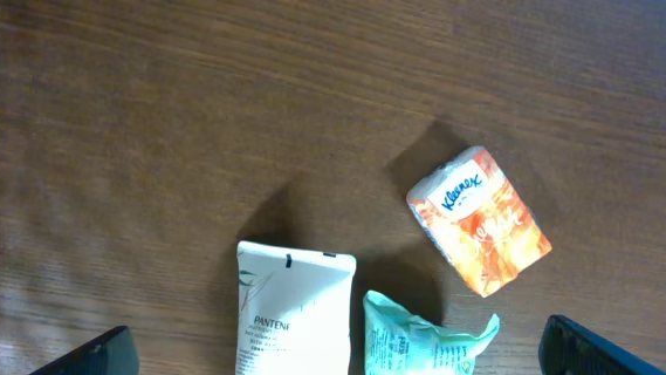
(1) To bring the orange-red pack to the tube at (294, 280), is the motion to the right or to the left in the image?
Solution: Left.
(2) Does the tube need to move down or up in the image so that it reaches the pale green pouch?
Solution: Down.
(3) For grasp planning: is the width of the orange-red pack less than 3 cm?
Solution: Nope.
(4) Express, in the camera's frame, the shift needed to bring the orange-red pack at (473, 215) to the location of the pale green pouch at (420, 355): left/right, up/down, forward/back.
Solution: 3.3 cm to the left, 7.6 cm down, 1.2 cm back.
